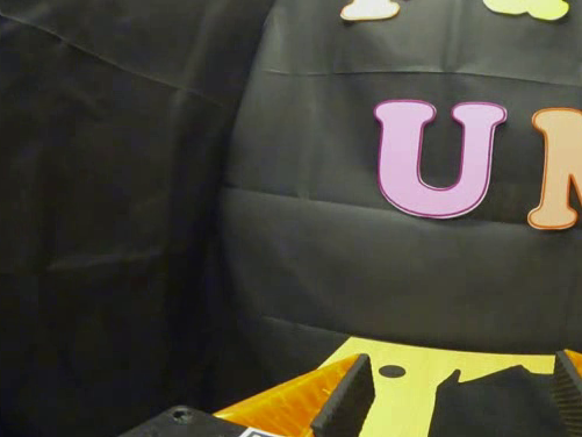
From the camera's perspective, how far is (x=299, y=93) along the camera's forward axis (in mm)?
933

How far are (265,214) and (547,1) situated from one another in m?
0.937

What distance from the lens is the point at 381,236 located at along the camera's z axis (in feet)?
2.588

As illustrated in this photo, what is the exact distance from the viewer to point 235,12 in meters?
0.877

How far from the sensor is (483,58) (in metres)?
0.672

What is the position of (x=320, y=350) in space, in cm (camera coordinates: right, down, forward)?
(4.4, 37.3, 88.7)

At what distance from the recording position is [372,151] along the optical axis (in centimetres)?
81.3

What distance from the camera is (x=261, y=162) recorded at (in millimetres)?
963

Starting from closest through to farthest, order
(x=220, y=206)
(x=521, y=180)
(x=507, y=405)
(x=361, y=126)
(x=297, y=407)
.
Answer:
(x=297, y=407)
(x=507, y=405)
(x=521, y=180)
(x=361, y=126)
(x=220, y=206)

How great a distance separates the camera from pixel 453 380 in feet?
1.788

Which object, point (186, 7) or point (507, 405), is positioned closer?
point (507, 405)

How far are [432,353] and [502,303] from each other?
194 mm

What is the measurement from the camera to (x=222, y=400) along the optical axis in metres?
0.944

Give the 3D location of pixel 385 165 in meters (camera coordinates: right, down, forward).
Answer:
(0.208, -0.134, 0.791)

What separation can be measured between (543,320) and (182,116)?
94.5 centimetres

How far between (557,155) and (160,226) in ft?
2.854

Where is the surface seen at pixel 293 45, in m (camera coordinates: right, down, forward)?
(-0.036, -0.543, 0.963)

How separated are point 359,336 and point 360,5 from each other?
3.203 feet

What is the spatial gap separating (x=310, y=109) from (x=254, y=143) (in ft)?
0.601

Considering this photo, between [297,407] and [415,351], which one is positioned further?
[415,351]

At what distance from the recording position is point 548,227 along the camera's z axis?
1.975 feet

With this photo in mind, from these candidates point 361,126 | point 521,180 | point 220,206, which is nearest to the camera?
point 521,180
